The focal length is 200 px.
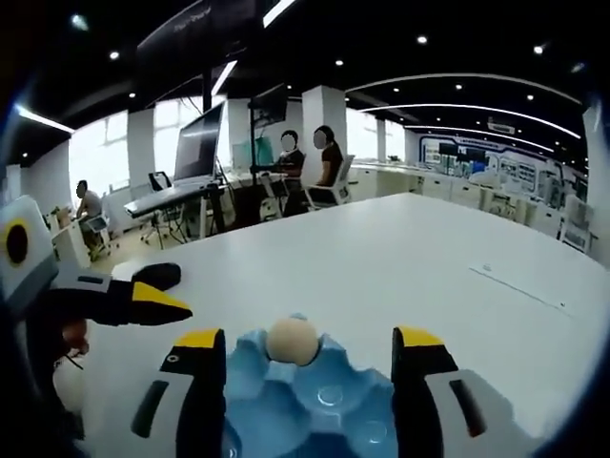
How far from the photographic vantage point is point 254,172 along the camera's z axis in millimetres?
1628

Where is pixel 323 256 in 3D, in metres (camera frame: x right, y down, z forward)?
(0.027, 0.033, 0.349)

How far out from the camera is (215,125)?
1.594 ft

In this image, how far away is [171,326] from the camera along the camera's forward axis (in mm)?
182

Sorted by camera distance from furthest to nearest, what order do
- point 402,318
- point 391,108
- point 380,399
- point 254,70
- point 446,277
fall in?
point 391,108 > point 254,70 > point 446,277 > point 402,318 > point 380,399

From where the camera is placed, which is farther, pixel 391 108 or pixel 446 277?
pixel 391 108

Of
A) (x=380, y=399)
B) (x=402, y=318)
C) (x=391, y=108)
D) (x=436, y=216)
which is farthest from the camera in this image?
(x=391, y=108)

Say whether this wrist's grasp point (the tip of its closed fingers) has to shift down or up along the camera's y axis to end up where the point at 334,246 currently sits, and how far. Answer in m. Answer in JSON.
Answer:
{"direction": "up", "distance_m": 0.037}

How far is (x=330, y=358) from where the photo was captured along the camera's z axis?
130mm

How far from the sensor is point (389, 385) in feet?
0.32

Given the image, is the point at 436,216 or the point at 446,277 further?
the point at 436,216

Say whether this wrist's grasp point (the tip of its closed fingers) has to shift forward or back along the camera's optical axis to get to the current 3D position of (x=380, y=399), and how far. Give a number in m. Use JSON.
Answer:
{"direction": "back", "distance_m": 0.035}

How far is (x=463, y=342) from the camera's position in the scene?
145 mm

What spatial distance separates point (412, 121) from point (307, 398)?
738.0 centimetres

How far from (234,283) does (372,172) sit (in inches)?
122.93

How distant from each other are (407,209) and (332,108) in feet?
13.83

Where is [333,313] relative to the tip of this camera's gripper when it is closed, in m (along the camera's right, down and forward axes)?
(0.017, 0.031, 0.089)

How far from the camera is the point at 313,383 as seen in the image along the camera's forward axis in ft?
0.37

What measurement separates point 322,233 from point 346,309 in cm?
24.9

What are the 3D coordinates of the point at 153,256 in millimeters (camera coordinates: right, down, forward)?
(-344, 43, 352)

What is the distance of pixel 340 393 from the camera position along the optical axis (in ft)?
0.35

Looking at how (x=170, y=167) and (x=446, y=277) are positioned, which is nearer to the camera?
(x=446, y=277)

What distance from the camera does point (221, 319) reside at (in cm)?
20.5

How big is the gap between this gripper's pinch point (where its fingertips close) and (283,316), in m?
0.10

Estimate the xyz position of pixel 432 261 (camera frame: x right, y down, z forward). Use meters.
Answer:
(0.221, 0.044, 0.308)

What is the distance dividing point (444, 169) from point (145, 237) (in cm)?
720.4

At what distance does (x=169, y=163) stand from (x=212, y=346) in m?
4.69
